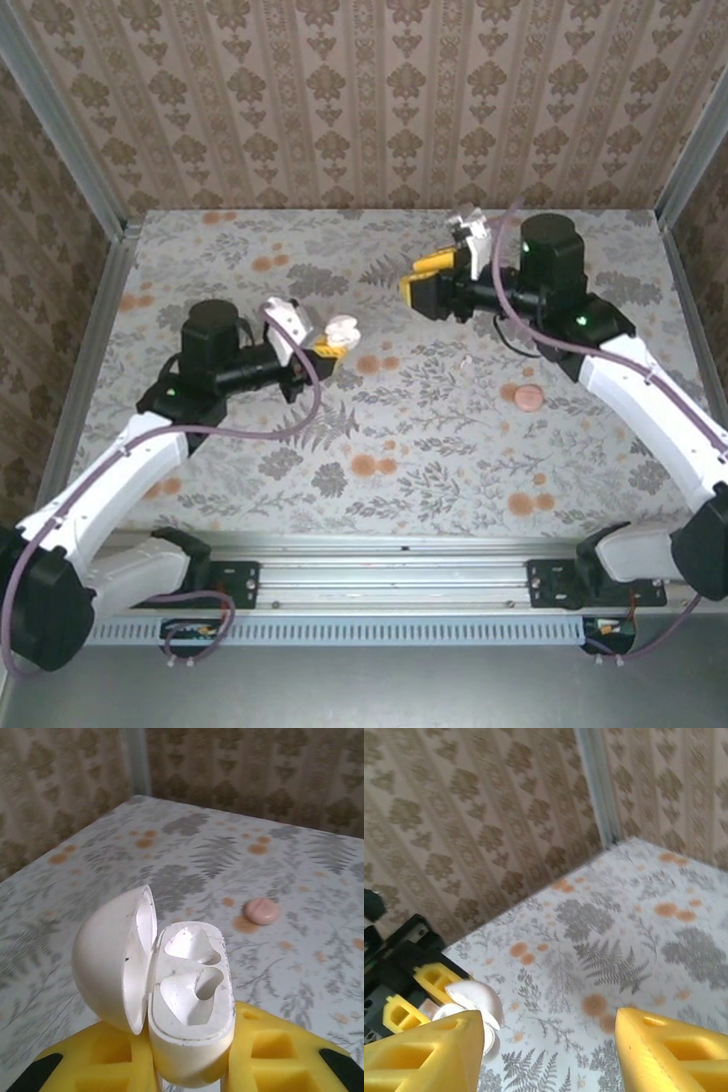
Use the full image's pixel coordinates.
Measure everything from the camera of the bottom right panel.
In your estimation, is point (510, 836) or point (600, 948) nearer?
point (600, 948)

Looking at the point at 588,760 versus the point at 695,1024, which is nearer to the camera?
the point at 695,1024

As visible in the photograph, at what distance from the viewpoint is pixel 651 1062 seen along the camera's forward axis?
6.4 centimetres

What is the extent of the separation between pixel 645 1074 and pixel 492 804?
2.320 feet

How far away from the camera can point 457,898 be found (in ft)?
2.488

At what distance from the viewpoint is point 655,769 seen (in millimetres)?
619

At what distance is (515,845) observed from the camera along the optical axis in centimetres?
77.0

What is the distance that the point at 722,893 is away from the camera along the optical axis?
55.4 centimetres

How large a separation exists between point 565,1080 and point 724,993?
25.3cm

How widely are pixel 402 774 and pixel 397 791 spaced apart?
1.34 inches

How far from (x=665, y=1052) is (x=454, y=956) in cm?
66.7

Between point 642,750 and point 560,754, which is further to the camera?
point 560,754

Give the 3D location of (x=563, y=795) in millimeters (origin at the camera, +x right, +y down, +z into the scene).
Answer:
(46, -300, 770)

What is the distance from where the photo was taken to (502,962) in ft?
2.017

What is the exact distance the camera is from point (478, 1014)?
89mm

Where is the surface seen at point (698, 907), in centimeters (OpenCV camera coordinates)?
(28.4, -0.4, 54.7)

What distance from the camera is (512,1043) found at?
18.37 inches
